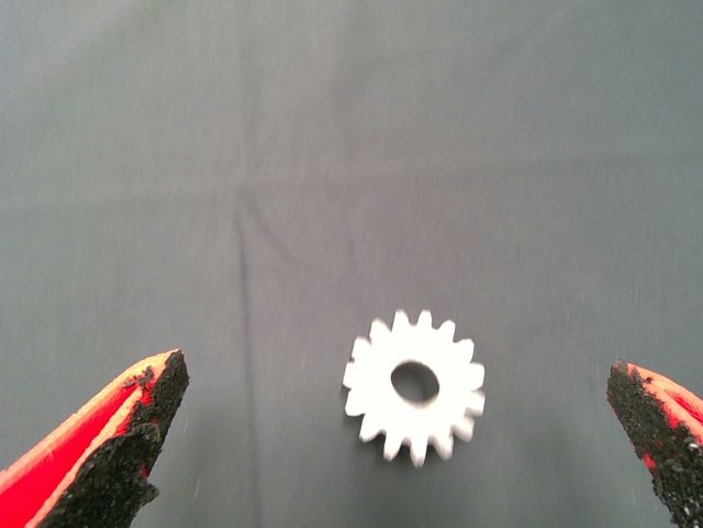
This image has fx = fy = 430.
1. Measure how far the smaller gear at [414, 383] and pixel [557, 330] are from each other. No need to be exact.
0.06 m
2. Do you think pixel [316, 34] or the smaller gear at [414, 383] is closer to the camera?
the smaller gear at [414, 383]
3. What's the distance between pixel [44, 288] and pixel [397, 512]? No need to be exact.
0.15 m
